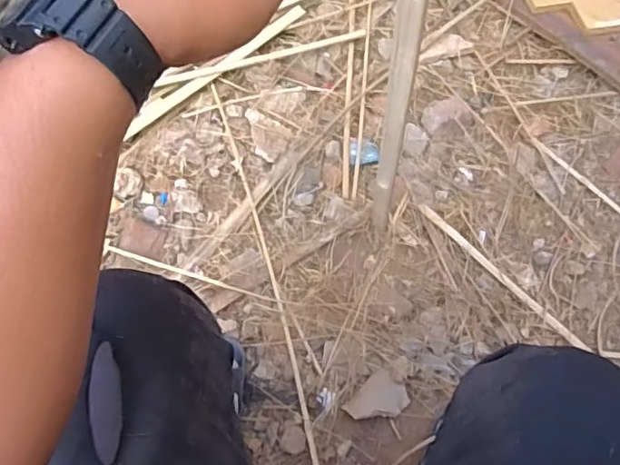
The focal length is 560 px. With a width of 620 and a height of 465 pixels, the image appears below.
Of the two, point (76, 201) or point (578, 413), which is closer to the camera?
point (76, 201)

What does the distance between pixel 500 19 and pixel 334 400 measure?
81.4cm

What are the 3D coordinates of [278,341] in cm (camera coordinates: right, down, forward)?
(-4.9, 17.0, 86.8)

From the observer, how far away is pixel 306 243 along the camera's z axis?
94.5cm

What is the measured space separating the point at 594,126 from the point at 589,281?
308 mm

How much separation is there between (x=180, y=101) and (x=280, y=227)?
314 millimetres

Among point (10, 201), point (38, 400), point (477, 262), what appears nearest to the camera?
point (10, 201)

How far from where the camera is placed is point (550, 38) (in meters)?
1.086

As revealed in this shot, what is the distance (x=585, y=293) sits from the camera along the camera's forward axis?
3.011 feet

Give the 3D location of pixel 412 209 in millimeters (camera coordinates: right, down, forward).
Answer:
(180, -41, 977)

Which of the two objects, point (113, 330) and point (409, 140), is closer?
point (113, 330)

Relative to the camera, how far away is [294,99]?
1061mm

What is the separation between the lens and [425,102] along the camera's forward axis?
1089 millimetres

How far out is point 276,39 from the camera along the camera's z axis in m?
1.111

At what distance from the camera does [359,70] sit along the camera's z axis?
108.9 centimetres

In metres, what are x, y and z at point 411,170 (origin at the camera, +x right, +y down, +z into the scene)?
(0.184, -0.113, 1.010)

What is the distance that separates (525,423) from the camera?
0.404 m

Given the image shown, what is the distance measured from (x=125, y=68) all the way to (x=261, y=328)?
2.266ft

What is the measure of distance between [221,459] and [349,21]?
0.935 m

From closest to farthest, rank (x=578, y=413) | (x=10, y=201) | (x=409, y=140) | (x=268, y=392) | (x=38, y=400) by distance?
(x=10, y=201) < (x=38, y=400) < (x=578, y=413) < (x=268, y=392) < (x=409, y=140)

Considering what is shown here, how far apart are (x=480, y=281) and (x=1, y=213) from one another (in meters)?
0.826

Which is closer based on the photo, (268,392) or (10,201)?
(10,201)

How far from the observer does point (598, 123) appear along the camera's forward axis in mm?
1041
